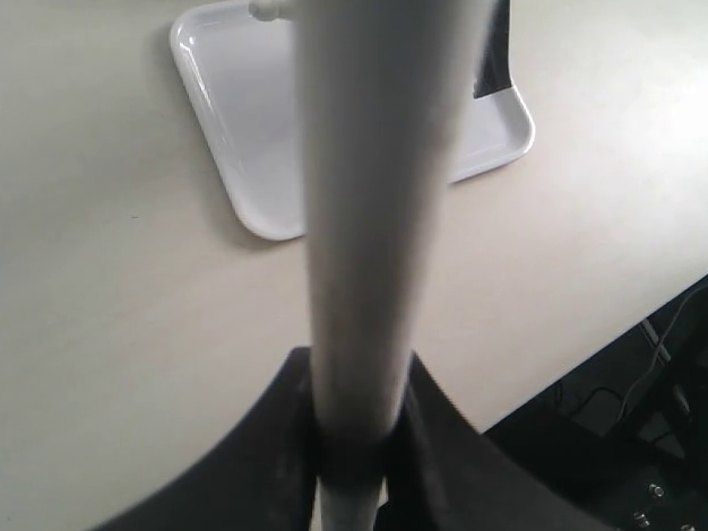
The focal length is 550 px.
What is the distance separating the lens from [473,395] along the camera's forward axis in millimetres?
411

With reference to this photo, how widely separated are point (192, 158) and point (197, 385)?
161 mm

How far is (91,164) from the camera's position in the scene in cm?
38.7

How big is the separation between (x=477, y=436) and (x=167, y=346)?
0.32m

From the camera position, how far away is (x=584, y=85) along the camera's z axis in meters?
0.50

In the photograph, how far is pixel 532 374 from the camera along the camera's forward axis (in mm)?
425

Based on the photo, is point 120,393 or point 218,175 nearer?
point 120,393

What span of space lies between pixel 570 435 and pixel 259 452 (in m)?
0.43

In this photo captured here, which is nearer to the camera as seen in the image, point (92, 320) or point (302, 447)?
point (302, 447)

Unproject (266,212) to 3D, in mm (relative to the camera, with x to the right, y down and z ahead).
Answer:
(-64, -38, 405)

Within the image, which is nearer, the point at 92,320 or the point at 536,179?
the point at 92,320

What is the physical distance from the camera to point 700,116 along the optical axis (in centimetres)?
51.7

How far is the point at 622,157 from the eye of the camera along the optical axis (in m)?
0.49

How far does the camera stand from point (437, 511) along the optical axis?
0.212 feet

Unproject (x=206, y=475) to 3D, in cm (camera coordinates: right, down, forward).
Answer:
(-1.9, 2.6, 7.2)

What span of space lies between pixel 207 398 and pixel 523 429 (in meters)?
0.23

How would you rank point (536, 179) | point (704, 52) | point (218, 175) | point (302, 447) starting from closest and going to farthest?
point (302, 447) < point (218, 175) < point (536, 179) < point (704, 52)

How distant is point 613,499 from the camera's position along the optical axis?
39.3 centimetres

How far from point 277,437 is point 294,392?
0.01 m

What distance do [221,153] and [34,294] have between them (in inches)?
6.01

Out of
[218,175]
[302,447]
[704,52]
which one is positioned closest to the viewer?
[302,447]

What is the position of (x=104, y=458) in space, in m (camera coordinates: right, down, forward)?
(-0.153, 0.118, 0.350)

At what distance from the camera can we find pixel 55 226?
37.3cm
